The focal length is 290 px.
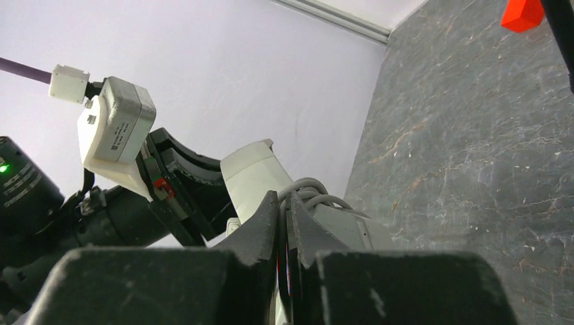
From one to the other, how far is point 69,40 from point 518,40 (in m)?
0.856

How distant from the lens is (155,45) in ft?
2.322

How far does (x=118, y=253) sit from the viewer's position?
3.4cm

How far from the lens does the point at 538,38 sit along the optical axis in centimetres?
30.3

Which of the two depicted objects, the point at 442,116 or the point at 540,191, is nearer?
the point at 540,191

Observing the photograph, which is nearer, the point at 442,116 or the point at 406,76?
the point at 442,116

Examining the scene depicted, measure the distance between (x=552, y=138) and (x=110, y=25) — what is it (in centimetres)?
84.3

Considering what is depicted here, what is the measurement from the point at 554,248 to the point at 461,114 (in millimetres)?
203

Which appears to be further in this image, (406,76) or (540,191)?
(406,76)

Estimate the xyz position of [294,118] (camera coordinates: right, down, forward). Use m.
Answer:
(0.024, -0.116, 0.763)

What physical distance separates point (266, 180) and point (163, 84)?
2.066 feet

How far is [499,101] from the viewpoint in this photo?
32.7 centimetres

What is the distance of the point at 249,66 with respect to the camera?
74.4 centimetres

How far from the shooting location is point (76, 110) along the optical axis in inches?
26.37

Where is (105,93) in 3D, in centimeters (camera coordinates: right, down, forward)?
(-10.8, -4.2, 17.4)

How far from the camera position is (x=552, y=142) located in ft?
0.841

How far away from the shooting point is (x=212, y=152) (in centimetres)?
73.2
